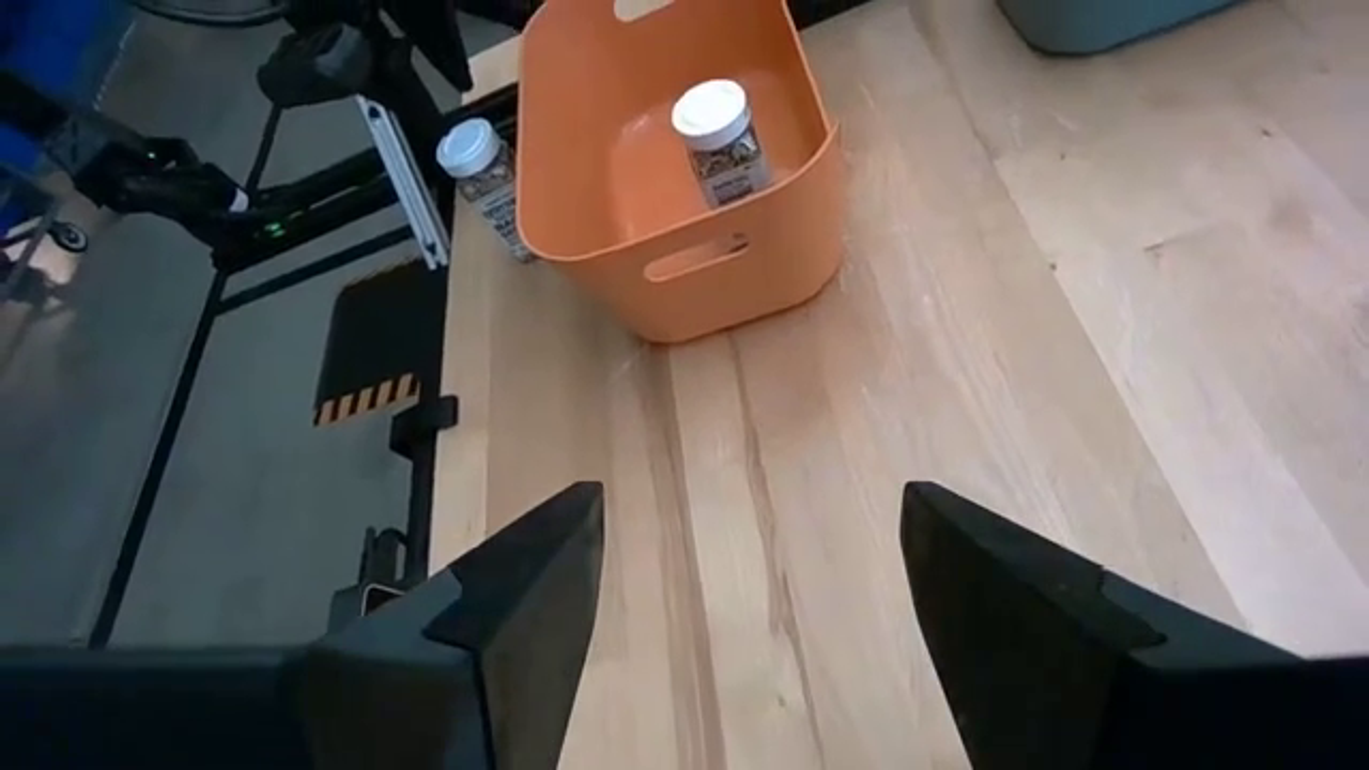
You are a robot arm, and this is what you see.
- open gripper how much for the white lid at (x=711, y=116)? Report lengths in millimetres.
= 43
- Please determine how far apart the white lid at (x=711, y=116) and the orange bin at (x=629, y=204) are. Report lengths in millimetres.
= 158
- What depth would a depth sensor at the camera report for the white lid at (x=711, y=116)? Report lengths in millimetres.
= 393
